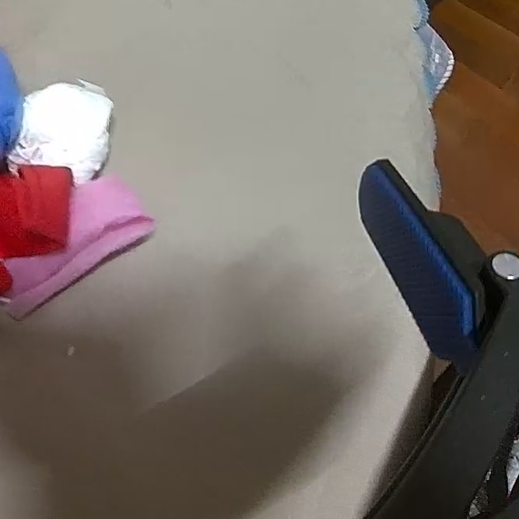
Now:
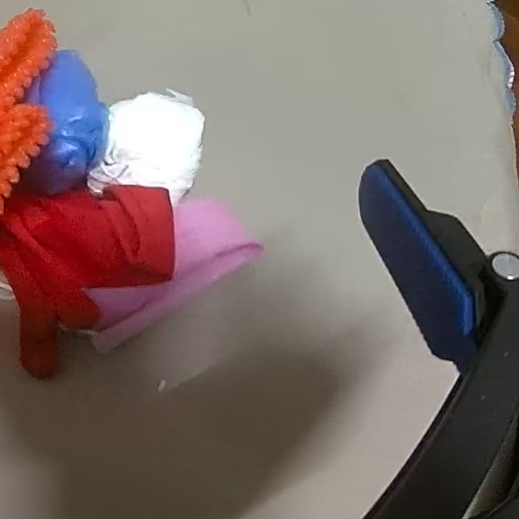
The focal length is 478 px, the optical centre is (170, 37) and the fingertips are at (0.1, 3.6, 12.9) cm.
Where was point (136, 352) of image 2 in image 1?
[45, 318]
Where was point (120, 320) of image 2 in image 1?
[29, 288]
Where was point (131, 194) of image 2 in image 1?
[35, 172]
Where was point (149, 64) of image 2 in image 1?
[73, 59]
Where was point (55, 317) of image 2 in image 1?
out of view
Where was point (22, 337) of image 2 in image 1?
out of view
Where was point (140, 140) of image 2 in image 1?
[51, 125]
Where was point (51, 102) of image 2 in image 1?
out of view
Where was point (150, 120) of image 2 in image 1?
[59, 107]
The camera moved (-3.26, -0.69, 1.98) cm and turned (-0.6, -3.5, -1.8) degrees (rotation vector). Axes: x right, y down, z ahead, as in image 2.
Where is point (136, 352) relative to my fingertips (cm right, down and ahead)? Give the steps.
In image 1: (45, 318)
Lens distortion: too large to triangulate
Depth ≈ 16.2 cm
Right of the camera ≈ -1.4 cm
Down from the camera ≈ 12.7 cm
Offset = (right, down, depth) - fingertips = (-1.4, 12.7, 16.2) - (0.1, 3.6, 12.9) = (-1.5, 9.1, 3.3) cm
Is that point where the fingertips would close? no
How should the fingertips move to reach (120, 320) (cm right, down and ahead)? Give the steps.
In image 1: (29, 288)
Lens distortion: too large to triangulate
Depth ≈ 15.8 cm
Right of the camera ≈ -1.9 cm
Down from the camera ≈ 10.8 cm
Offset = (right, down, depth) - fingertips = (-1.9, 10.8, 15.8) - (0.1, 3.6, 12.9) = (-2.0, 7.2, 2.9) cm
Is that point where the fingertips would close? no
